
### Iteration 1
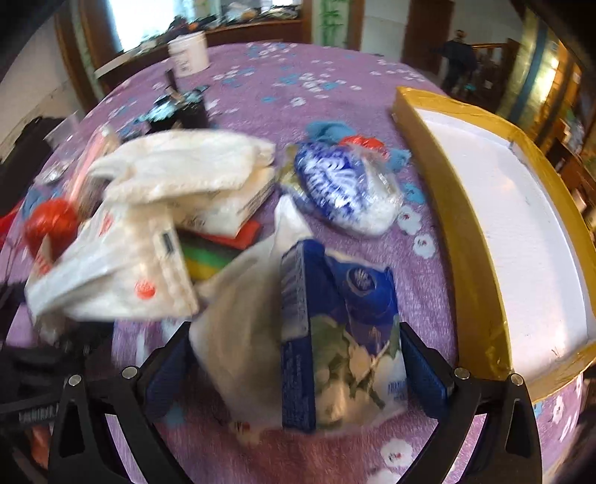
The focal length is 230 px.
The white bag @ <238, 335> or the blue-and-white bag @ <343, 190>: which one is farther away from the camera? blue-and-white bag
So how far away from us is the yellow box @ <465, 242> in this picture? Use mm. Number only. 106

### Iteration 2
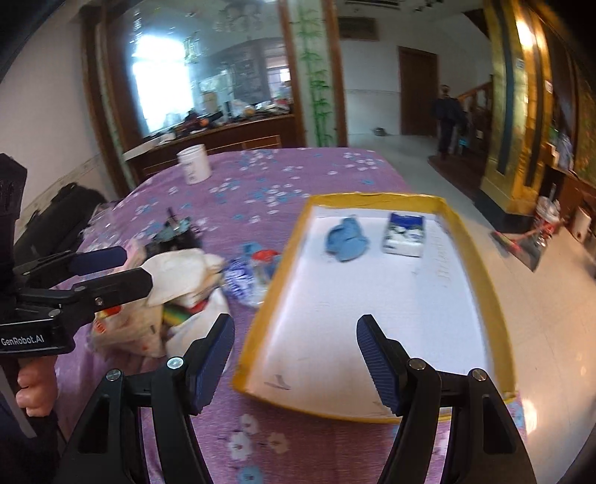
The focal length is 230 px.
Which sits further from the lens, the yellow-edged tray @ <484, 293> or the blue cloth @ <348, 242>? blue cloth
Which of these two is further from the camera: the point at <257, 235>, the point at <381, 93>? point at <381, 93>
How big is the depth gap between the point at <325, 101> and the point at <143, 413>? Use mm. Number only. 1007

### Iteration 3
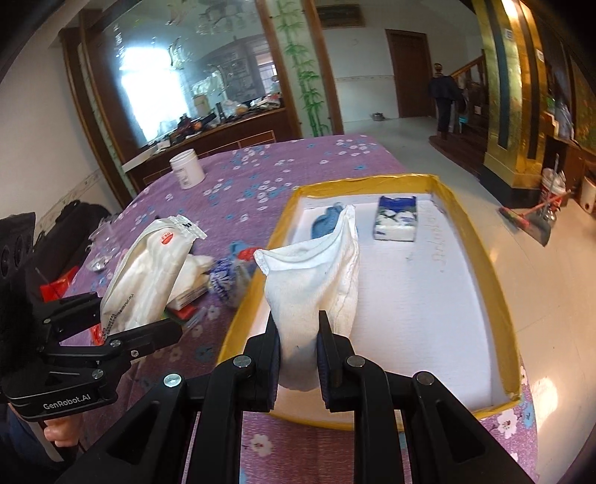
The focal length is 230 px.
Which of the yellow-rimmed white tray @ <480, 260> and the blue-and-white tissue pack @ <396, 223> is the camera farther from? blue-and-white tissue pack
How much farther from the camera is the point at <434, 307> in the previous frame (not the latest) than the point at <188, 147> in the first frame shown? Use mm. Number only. 98

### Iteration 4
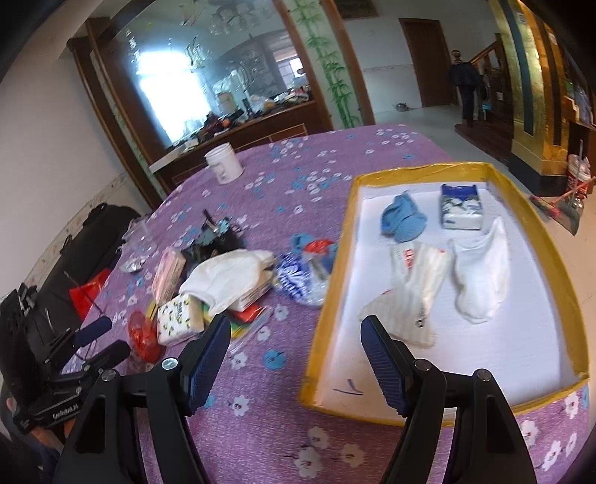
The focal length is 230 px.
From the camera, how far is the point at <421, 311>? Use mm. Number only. 148
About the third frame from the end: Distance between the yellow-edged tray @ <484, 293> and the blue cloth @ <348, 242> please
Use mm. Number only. 180
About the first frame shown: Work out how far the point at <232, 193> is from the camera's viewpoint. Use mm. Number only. 112
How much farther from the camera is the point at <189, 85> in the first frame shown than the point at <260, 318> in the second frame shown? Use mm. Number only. 106
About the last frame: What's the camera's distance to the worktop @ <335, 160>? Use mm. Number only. 509
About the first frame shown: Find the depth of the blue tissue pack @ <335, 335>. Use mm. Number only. 73
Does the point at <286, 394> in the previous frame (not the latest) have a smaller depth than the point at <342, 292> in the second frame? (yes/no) Yes.
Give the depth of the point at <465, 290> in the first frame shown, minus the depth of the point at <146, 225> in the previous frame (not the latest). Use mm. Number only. -426
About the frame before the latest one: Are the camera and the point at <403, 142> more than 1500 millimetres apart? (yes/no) Yes.
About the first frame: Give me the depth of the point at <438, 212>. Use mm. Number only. 142
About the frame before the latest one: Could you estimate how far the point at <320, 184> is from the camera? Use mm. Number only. 348
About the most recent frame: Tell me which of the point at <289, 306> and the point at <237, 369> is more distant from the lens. point at <289, 306>
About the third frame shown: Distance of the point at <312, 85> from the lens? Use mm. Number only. 1091
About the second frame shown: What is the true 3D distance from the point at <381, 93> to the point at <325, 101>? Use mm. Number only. 3514
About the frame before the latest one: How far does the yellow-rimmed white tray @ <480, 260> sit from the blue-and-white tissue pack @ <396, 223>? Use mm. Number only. 111
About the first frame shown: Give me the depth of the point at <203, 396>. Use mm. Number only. 94
